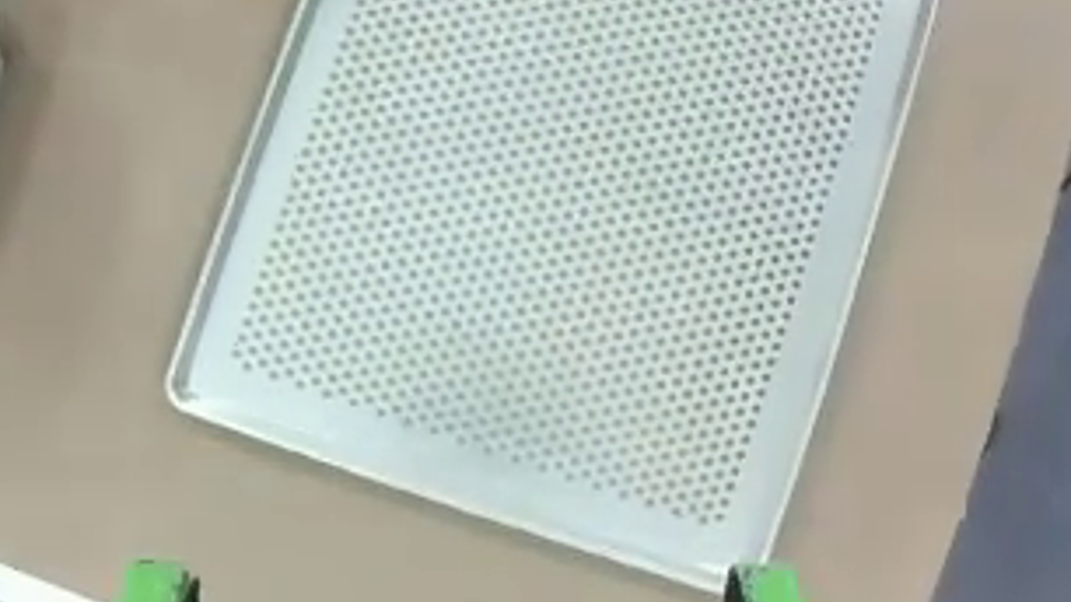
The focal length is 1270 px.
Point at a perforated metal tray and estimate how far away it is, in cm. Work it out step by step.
Position in the image: (537, 260)
Edges: (291, 30), (869, 232)
Size in pixels = sqrt((869 - 291)^2 + (232 - 30)^2) = 612 px
Real size ≈ 30.8 cm
Distance = focal length * real size / size in pixels = 1270 * 30.8 / 612 = 63.9 cm
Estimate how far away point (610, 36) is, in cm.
62.6
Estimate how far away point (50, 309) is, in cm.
61.8
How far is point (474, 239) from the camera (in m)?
0.620
